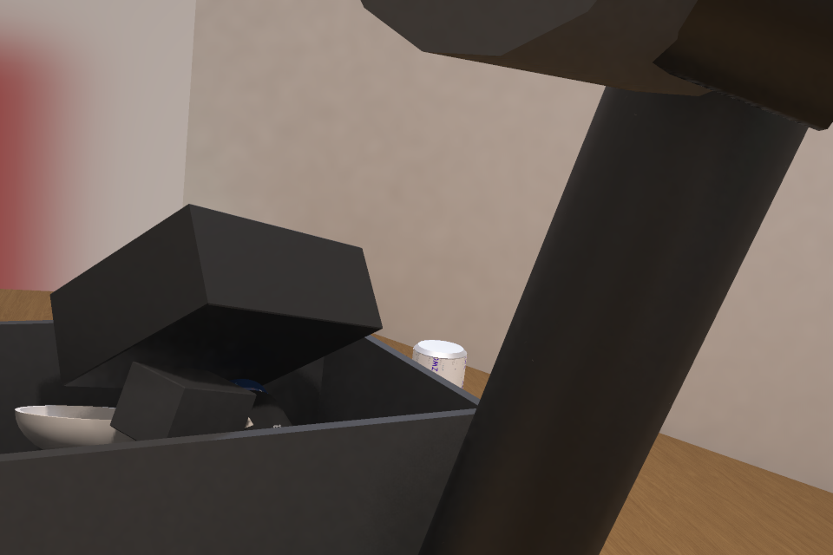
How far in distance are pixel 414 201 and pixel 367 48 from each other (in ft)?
2.875

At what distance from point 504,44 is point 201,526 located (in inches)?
15.73

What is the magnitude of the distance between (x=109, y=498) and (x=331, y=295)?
0.214 meters

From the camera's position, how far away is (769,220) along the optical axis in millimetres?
3442

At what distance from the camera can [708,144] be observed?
11.55 inches

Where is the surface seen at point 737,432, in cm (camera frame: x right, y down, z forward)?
(128.4, 62.0, 358.4)

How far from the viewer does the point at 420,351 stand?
0.867 metres

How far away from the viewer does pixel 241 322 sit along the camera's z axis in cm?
57.0

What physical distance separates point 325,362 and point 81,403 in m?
0.210

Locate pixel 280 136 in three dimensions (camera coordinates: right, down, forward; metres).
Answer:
(-0.798, -0.829, 5.260)

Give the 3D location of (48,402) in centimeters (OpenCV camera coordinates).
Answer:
(-28.6, 9.7, 69.4)

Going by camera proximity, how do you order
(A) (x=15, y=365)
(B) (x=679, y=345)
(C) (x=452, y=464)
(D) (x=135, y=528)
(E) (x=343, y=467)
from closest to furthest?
1. (B) (x=679, y=345)
2. (D) (x=135, y=528)
3. (E) (x=343, y=467)
4. (C) (x=452, y=464)
5. (A) (x=15, y=365)

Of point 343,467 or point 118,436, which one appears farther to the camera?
point 118,436

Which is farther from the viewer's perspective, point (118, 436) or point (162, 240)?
point (118, 436)

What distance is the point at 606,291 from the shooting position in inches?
12.44

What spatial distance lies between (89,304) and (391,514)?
241 millimetres

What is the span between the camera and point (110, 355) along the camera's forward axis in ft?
1.875

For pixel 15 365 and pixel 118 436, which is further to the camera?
pixel 15 365

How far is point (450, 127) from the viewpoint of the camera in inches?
174.25

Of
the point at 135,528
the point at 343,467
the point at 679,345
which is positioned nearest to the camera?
the point at 679,345

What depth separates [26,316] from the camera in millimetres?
4434

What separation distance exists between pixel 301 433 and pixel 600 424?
0.239 metres

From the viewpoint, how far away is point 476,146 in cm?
433.0
